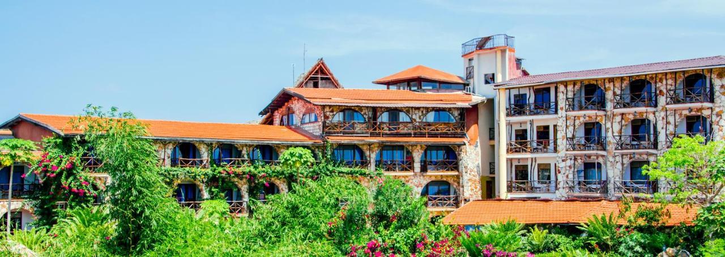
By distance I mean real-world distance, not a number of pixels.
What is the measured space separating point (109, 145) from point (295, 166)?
566 inches

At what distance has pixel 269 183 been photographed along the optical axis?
46719 millimetres

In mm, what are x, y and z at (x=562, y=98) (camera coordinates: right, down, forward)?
(11693, -1737, 47812)

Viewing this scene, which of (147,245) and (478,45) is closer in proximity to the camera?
(147,245)

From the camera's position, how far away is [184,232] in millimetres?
33500

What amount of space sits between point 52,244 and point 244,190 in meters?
12.5

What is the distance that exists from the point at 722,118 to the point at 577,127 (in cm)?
788

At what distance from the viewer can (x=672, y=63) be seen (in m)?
44.8

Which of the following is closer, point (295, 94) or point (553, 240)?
point (553, 240)

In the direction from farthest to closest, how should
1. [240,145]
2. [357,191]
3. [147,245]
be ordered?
[240,145] → [357,191] → [147,245]

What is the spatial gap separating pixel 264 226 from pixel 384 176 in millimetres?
13064

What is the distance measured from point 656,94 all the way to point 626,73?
2.05m

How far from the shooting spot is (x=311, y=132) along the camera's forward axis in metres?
49.2

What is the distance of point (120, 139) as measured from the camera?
31.6 metres

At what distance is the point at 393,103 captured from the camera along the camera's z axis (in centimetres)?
4812

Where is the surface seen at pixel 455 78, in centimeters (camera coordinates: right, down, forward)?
(626, -339, 5534)

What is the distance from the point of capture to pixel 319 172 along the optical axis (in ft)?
153

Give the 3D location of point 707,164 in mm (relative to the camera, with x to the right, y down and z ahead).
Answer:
(14273, 1490, 33906)

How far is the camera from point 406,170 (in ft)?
161

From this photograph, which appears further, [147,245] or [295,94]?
[295,94]

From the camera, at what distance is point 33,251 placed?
34.6 meters

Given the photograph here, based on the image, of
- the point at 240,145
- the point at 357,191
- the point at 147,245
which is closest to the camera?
the point at 147,245

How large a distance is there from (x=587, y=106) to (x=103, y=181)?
1061 inches
